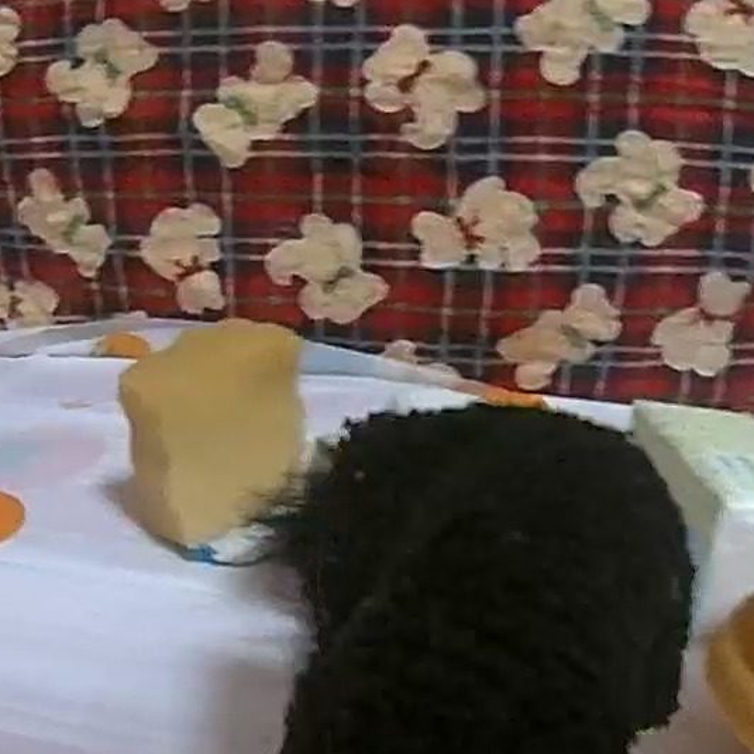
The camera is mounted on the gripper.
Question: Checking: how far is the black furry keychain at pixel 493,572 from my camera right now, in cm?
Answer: I'd say 9.7 cm.

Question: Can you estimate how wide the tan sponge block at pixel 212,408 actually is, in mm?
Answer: That'd be about 64 mm.

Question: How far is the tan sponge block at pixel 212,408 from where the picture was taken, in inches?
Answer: The depth is 11.6 in.

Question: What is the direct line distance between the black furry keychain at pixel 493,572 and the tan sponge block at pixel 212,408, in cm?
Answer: About 22.1 cm apart.

